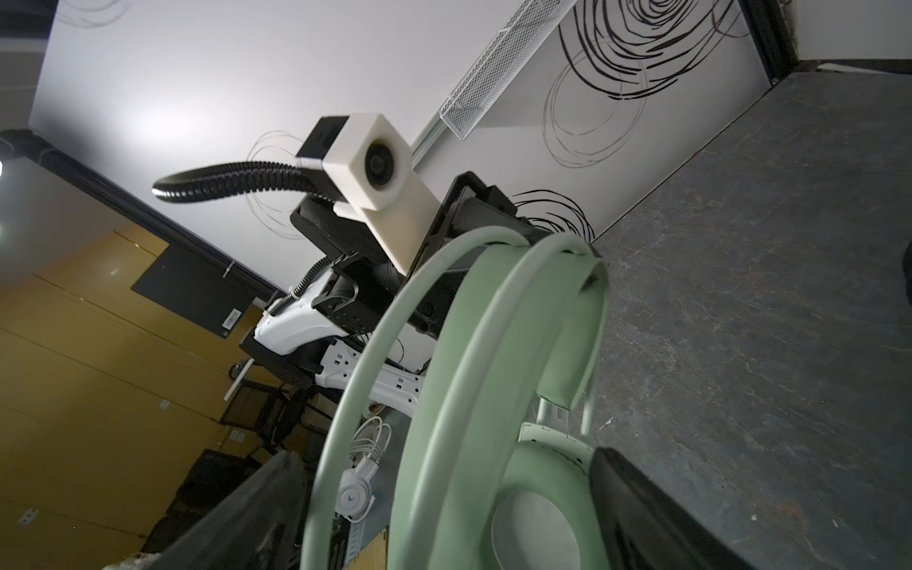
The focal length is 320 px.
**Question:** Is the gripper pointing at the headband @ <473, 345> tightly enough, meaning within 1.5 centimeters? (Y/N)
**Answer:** N

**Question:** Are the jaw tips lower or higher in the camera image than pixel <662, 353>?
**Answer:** lower

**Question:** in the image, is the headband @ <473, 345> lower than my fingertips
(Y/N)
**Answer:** N

